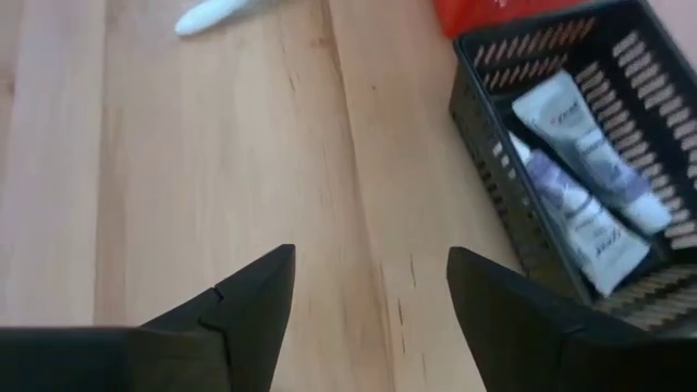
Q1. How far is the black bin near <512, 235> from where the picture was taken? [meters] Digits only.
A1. 0.185

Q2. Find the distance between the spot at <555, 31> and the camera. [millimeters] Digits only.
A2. 186

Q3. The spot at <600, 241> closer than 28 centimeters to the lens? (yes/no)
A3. yes

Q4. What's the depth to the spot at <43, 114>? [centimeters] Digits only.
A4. 19.1

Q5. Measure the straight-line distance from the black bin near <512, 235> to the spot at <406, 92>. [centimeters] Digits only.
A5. 10.3

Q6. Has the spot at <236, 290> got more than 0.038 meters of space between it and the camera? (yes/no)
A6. yes

